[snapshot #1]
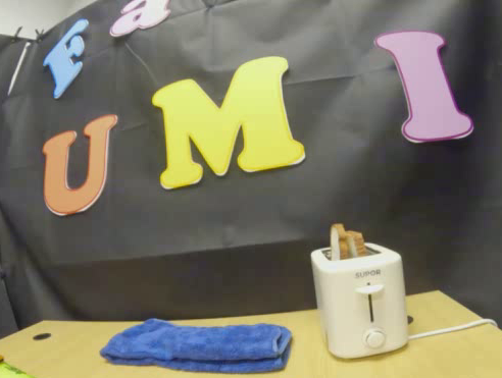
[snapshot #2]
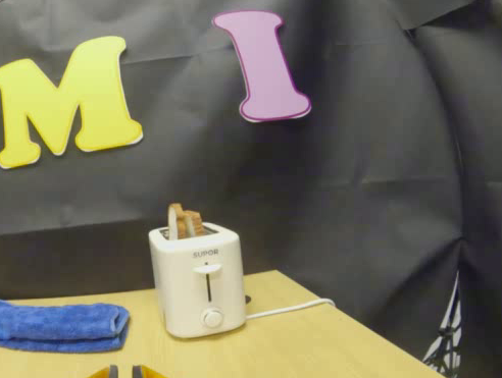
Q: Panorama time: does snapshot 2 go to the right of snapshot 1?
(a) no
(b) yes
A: b
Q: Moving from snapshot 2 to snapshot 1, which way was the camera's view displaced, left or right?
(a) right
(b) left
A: b
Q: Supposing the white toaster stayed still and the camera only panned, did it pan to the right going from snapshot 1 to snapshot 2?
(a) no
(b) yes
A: b
